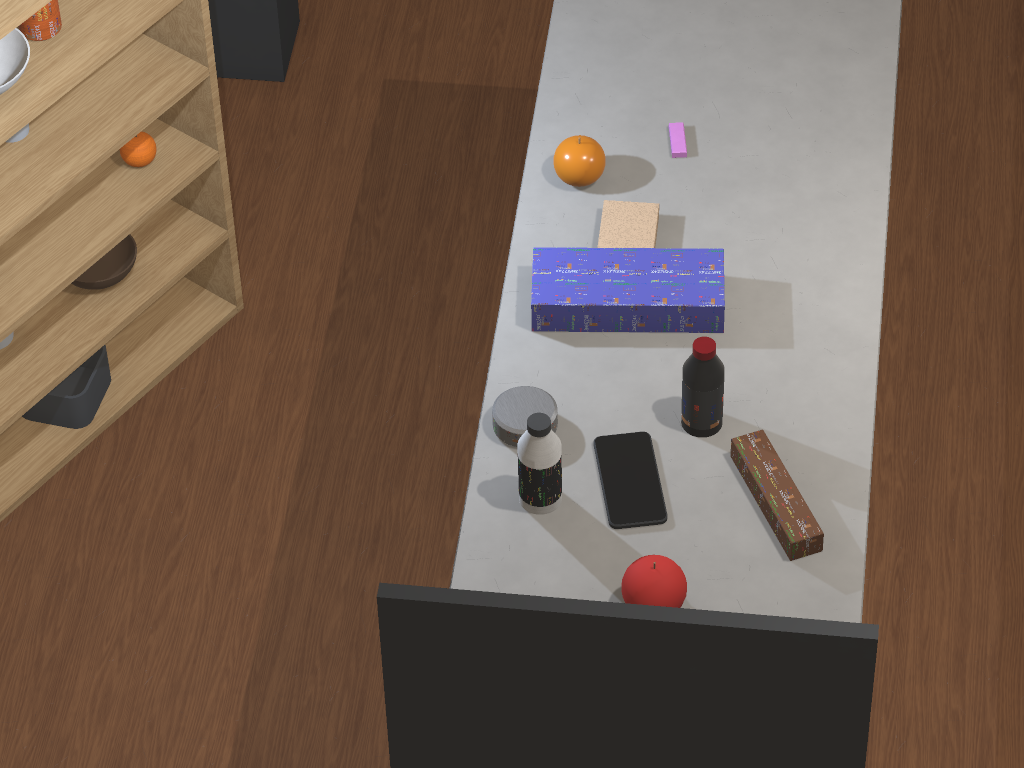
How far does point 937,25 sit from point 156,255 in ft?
5.307

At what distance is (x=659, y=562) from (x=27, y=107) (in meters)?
1.437

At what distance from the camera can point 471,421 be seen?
5.424 metres

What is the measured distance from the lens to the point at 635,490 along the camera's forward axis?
4.122 meters

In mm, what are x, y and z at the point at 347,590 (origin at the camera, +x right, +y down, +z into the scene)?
(-264, 332, 5179)

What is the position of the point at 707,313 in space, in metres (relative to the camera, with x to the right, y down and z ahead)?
(0.260, -0.094, 4.292)

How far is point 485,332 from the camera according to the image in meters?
5.564

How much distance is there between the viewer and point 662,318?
430.1 centimetres

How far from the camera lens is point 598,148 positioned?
448.6 centimetres

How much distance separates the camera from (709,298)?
4291 mm

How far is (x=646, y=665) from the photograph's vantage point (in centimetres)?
347.3

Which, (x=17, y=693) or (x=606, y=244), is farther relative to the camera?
(x=17, y=693)

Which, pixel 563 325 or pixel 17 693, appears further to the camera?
pixel 17 693

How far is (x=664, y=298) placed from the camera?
4.292 meters

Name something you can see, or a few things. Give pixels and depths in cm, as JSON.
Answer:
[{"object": "box", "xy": [777, 495], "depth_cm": 407.5}]

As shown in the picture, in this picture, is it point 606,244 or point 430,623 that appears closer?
point 430,623

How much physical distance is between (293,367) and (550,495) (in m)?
1.502

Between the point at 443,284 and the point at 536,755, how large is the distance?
2118 mm
